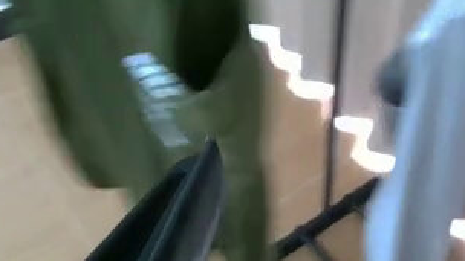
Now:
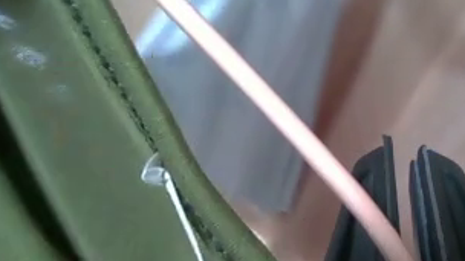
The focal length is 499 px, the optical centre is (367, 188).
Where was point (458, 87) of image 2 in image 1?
out of view
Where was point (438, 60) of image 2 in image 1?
out of view
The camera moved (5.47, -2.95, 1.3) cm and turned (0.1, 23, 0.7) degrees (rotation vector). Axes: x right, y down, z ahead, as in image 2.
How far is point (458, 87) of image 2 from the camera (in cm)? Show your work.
Same point in image 1: out of view, so can't triangulate
Depth by eye ~ 70.7 cm
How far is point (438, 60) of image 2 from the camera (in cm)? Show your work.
Same point in image 1: out of view, so can't triangulate
Depth by eye ~ 69.3 cm
